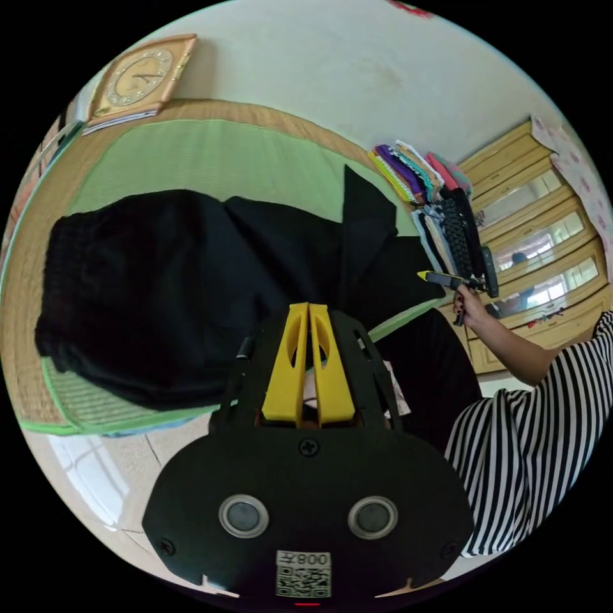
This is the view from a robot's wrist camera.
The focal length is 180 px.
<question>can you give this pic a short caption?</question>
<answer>laying out dark pants on a green mat</answer>
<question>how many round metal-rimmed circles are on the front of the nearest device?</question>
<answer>two</answer>
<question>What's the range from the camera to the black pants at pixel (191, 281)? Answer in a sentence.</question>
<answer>In camera coordinates, the black pants at pixel (191, 281) has a depth of 18.2 centimetres.</answer>
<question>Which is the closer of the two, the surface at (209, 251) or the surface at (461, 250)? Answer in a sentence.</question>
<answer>Measured from the camera, the closer of the surface at (209, 251) and the surface at (461, 250) is the surface at (209, 251).</answer>
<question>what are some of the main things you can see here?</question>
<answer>black pants, a clock, folded clothes, a wooden cabinet, grippers</answer>
